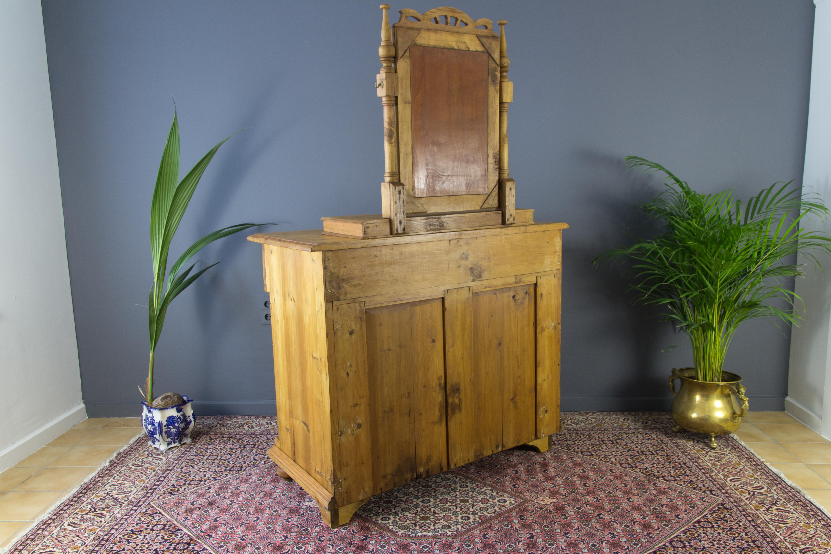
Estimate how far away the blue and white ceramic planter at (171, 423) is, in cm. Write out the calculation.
Edges: (183, 396), (183, 443)
True size ≈ 24.2 cm
Apparent size = 443 − 396 = 47 px
Focal length ≈ 540 px
Depth = focal length × true size / apparent size = 540 × 24.2 / 47 = 278.0 cm
